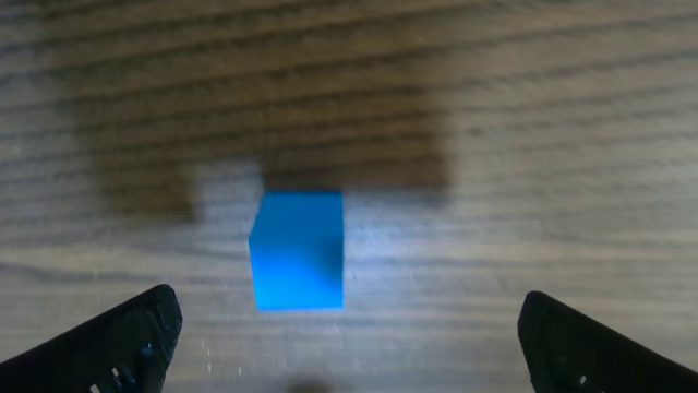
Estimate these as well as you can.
grip width for the blue cube at pixel column 299, row 251 (cm)	2.6
the blue cube at pixel column 299, row 251 long side (cm)	3.7
